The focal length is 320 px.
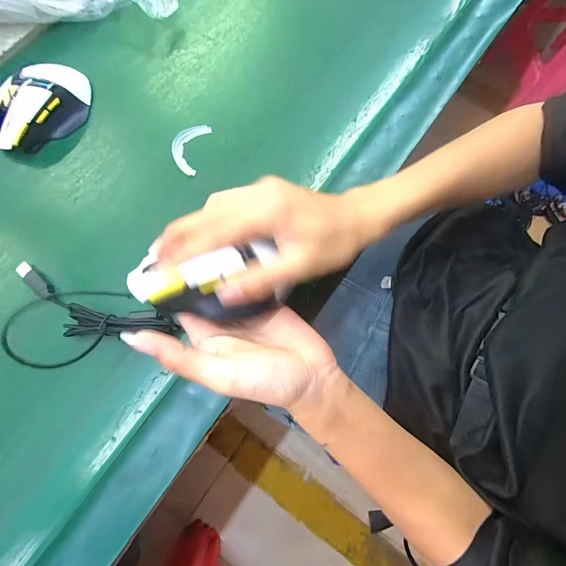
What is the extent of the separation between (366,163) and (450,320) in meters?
0.190

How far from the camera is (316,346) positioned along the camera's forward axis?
0.800 ft

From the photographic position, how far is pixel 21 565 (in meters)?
0.255

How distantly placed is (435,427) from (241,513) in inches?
32.71

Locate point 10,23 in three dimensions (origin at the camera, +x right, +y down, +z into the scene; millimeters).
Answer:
(-316, -300, 370)

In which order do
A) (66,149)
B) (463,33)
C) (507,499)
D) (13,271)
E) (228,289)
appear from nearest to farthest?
(228,289) → (507,499) → (13,271) → (66,149) → (463,33)

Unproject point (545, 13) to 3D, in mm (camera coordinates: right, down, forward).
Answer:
(962, -990, 1174)

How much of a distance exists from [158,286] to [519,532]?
324 mm

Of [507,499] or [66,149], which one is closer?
[507,499]

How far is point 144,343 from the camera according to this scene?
0.190 meters

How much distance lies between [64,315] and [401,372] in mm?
321

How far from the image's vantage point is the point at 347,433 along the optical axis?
23.2cm

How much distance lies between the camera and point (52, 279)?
0.314m

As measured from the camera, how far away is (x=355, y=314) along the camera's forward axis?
38.0cm

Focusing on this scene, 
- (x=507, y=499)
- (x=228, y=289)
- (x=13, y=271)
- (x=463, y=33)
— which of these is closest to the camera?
(x=228, y=289)

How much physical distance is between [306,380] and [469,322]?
0.590 feet

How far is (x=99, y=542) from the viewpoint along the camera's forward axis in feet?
0.847

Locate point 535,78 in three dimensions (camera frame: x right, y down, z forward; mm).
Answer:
(844, -683, 1071)

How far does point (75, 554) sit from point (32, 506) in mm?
55

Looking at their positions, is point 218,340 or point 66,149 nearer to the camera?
point 218,340

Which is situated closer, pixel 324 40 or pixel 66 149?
pixel 66 149

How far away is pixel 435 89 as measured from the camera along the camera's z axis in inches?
14.88

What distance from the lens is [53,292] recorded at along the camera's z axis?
1.001ft
